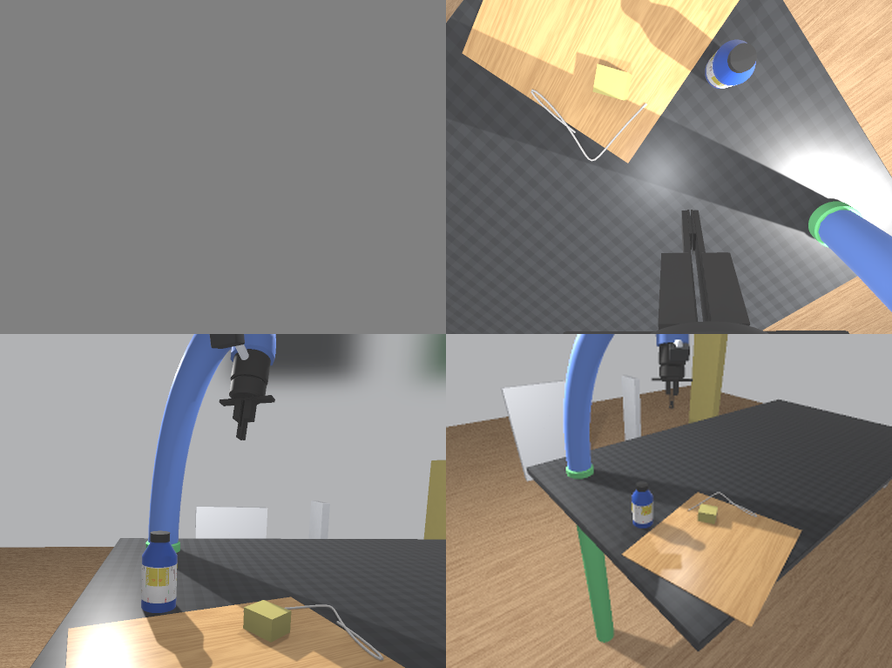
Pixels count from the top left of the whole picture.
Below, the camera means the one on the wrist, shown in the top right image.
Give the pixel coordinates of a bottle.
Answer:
(731,65)

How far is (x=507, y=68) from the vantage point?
36.3 cm

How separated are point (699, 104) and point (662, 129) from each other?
3.04 inches

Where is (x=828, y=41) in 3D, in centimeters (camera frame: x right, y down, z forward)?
(85.1, -67.4, 118.6)

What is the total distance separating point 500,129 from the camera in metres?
0.394

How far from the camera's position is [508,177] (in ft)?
1.376

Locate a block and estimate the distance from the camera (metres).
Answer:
(611, 82), 0.339 metres

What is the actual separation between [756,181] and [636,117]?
0.250 meters

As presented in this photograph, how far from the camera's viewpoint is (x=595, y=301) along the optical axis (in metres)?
0.501

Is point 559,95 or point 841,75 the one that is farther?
point 841,75

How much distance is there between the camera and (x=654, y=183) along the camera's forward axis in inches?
16.52

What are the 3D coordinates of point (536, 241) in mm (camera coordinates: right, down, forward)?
(-275, 154, 458)

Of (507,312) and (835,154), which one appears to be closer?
(835,154)

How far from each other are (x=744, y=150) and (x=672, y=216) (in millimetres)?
185

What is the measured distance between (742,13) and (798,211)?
364 millimetres

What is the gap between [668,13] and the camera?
1.110ft

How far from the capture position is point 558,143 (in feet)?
1.312

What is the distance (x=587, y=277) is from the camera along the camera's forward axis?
48.3 centimetres

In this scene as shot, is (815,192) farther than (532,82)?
Yes
